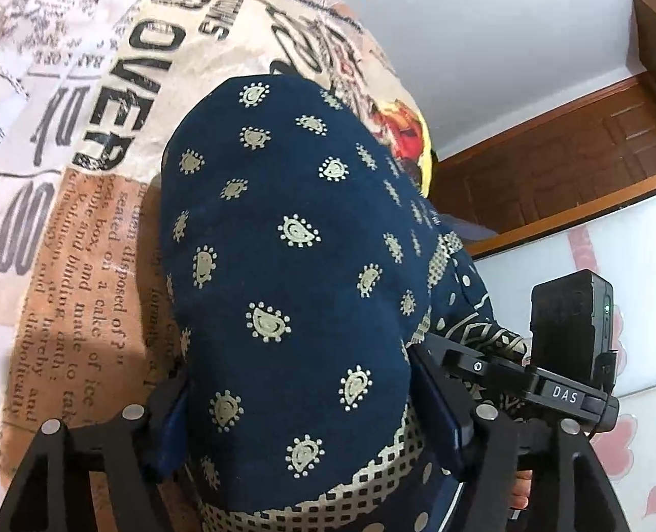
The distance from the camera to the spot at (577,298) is 17.0cm.
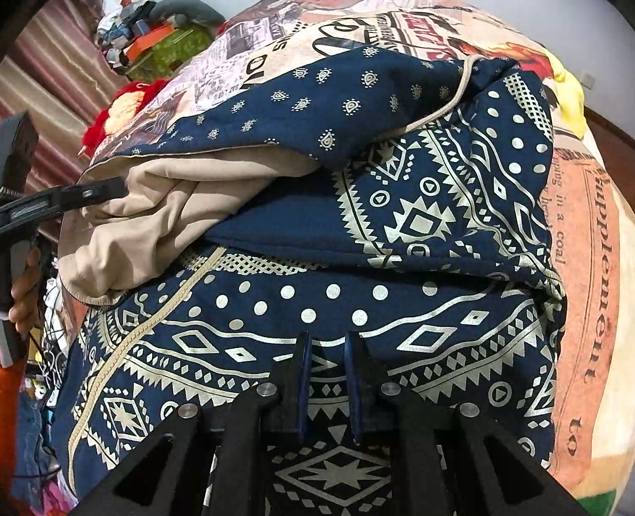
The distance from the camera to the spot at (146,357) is 11.5cm.
